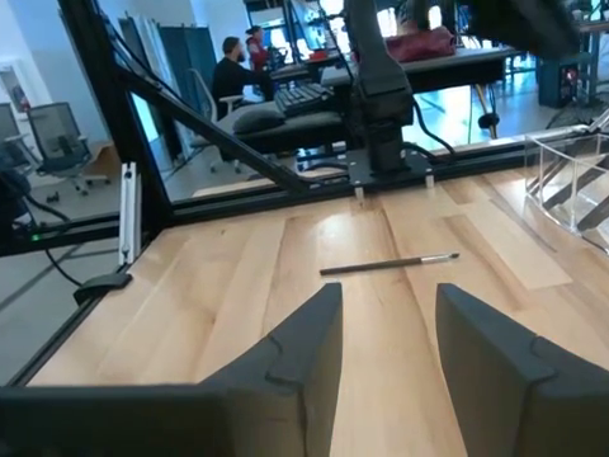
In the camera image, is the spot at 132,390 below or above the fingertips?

below

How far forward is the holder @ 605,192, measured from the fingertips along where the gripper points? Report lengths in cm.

28.7 cm

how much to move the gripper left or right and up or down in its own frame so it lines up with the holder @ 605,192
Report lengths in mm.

right 232 mm, then down 48 mm

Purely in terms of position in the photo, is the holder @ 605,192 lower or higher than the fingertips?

higher

